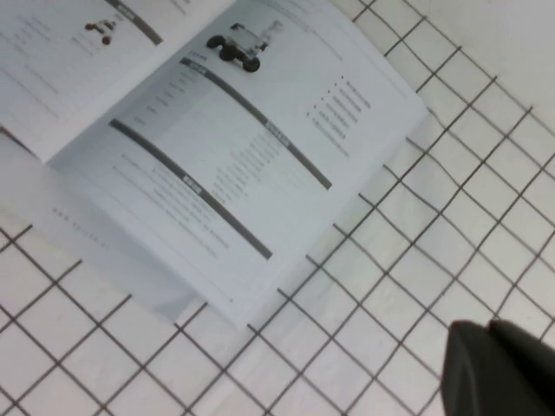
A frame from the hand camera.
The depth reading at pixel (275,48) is 479 mm.
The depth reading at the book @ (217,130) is 444 mm.
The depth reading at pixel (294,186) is 459 mm.
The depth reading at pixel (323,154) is 473 mm.
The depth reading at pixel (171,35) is 474 mm.
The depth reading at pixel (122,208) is 411 mm.
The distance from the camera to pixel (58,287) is 411 mm.
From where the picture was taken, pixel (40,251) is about 415 mm away.
